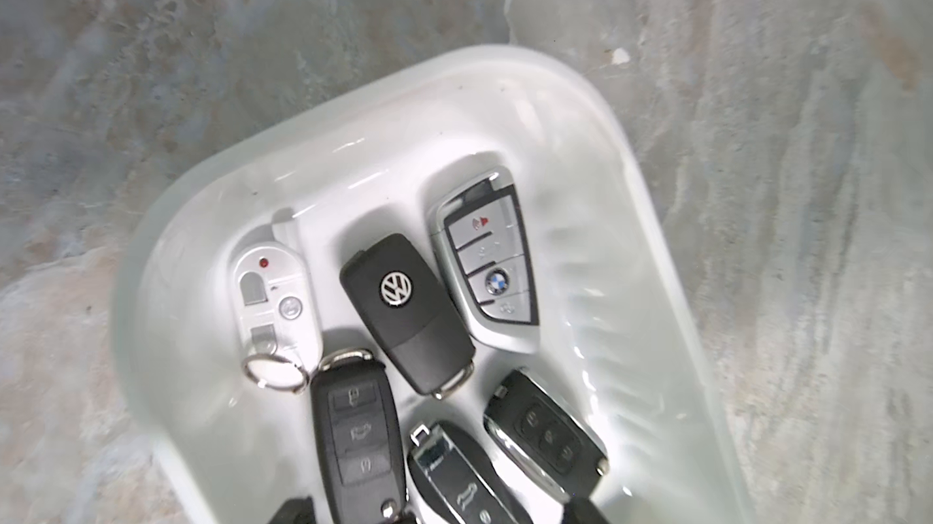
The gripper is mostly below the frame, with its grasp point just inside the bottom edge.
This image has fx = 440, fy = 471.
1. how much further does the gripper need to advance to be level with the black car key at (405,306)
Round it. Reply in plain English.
Only counting the approach direction, the black car key at (405,306) is forward of the fingertip plane by 9 cm.
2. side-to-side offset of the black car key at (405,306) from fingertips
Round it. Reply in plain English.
Seen from the wrist camera, the black car key at (405,306) is offset from the fingertips by 1 cm to the left.
